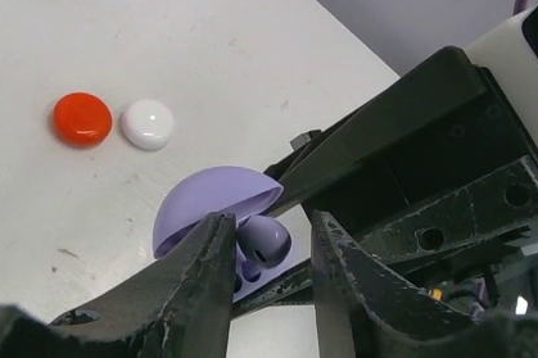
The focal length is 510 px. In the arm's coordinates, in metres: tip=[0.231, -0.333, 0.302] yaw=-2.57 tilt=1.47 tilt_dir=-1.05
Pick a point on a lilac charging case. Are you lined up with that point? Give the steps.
Lilac charging case: at (239, 191)
Where the gripper would land if lowered vertically: (243, 244)
Error right in the picture ≈ -0.008 m
Error up in the picture ≈ 0.011 m
Picture right, in the arm's axes = (cos(yaw), sin(yaw)) = (cos(-2.57), sin(-2.57)) = (-0.841, -0.541)
Picture up, in the arm's axes = (-sin(yaw), cos(yaw)) = (0.541, -0.841)
Move = error right × picture right + error up × picture up = -0.008 × (-0.841, -0.541) + 0.011 × (0.541, -0.841) = (0.013, -0.005) m
Target = tip + move = (0.231, -0.333) + (0.013, -0.005) = (0.244, -0.338) m
Distance to move = √(0.013² + (-0.005)²) = 0.014 m
Lined up (within 0.02 m)? 0.014 < 0.02, so yes
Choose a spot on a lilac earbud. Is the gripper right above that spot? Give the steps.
Lilac earbud: at (265, 240)
Where the gripper would land if lowered vertically: (243, 244)
Error right in the picture ≈ 0.006 m
Error up in the picture ≈ 0.002 m
Picture right, in the arm's axes = (cos(yaw), sin(yaw)) = (cos(-2.57), sin(-2.57)) = (-0.841, -0.541)
Picture up, in the arm's axes = (-sin(yaw), cos(yaw)) = (0.541, -0.841)
Move = error right × picture right + error up × picture up = 0.006 × (-0.841, -0.541) + 0.002 × (0.541, -0.841) = (-0.004, -0.005) m
Target = tip + move = (0.231, -0.333) + (-0.004, -0.005) = (0.227, -0.338) m
Distance to move = √((-0.004)² + (-0.005)²) = 0.006 m
Lined up (within 0.02 m)? 0.006 < 0.02, so yes
